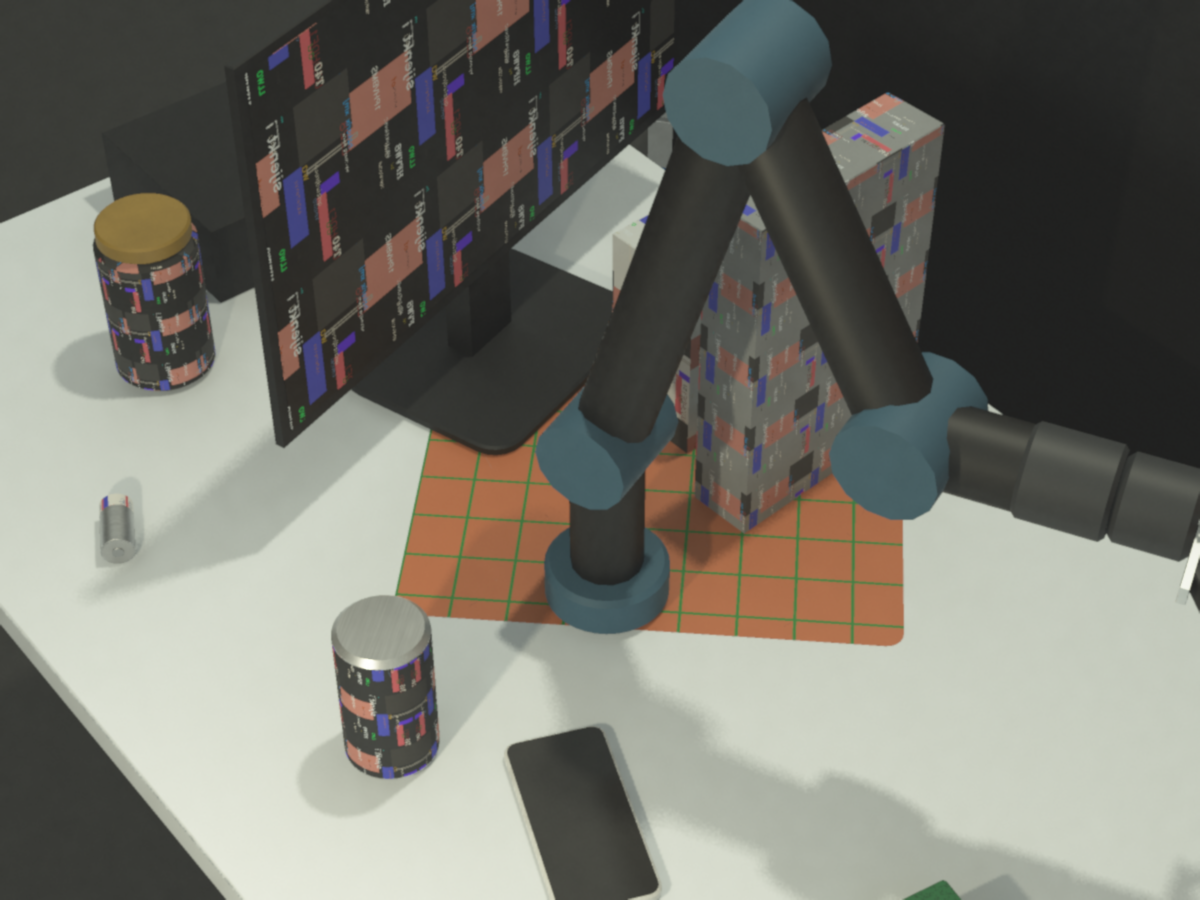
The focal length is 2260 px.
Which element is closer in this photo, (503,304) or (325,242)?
(325,242)

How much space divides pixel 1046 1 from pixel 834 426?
50.0 centimetres

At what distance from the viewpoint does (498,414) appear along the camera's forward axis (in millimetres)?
1806

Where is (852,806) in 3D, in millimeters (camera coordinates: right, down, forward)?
(171, 242, 1534)

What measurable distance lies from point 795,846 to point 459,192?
1.830 feet

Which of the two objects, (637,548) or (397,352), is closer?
(637,548)

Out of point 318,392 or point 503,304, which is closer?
point 318,392

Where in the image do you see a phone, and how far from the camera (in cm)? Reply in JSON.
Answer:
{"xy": [581, 818], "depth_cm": 151.6}

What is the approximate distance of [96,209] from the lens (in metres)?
2.020

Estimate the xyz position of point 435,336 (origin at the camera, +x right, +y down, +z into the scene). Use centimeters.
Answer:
(-13.6, -9.4, 187.7)

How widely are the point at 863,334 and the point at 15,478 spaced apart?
76.4cm

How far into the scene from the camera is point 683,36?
2.452m

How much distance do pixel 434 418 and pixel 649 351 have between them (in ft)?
1.254

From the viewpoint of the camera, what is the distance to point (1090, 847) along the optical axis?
1508mm

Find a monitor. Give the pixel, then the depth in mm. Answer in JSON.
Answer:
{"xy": [434, 200], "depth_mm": 1691}

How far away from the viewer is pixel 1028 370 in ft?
7.319

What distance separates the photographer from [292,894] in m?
1.482

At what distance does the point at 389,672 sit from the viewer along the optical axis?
4.826ft

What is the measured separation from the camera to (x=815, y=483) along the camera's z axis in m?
1.759
